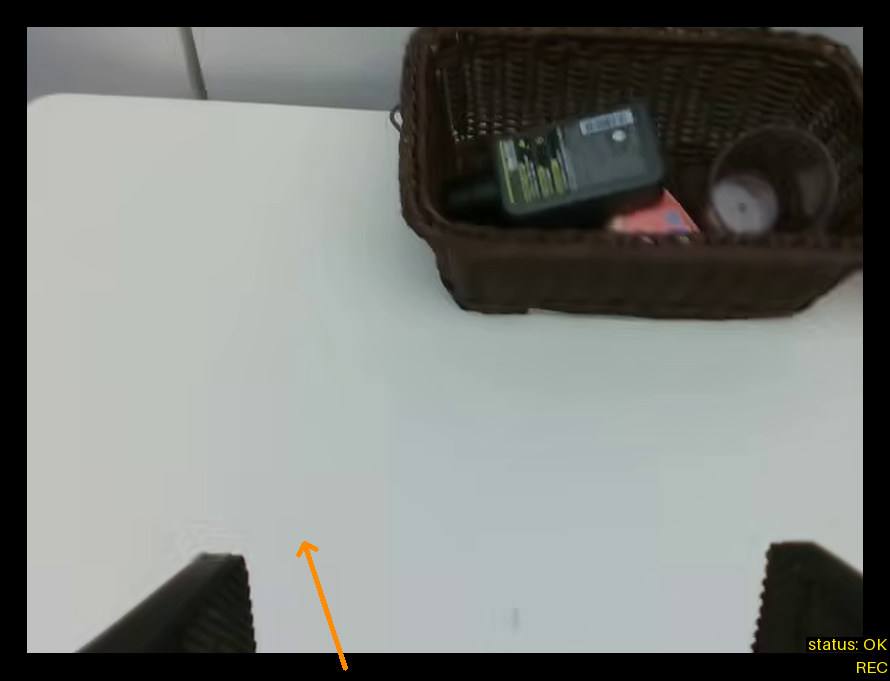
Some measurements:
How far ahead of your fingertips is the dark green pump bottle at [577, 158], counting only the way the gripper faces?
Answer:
Roughly 44 centimetres.
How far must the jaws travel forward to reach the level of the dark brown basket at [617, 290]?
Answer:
Roughly 39 centimetres.
